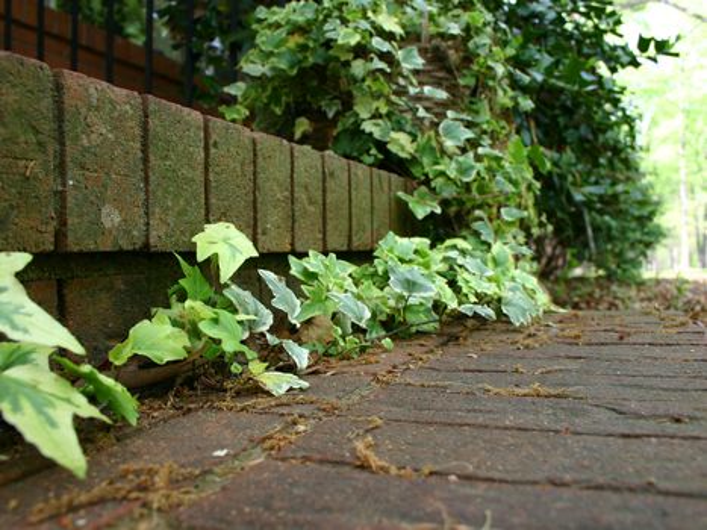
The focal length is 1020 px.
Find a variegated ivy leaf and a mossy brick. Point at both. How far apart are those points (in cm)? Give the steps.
Variegated ivy leaf: at (224, 247), depth ≈ 63.3 cm
Mossy brick: at (102, 165), depth ≈ 59.7 cm
Difference in the image plane ≈ 8.2 cm
Depth difference = 63.3 − 59.7 = 3.6 cm
Total distance = √(difference in the image plane² + depth difference²) = √(8.2² + 3.6²) = 9.0 cm
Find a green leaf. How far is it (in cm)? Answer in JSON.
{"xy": [103, 389], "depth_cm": 52.3}
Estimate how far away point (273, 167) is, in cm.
79.1
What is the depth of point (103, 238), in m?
0.601
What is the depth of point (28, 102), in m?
0.545
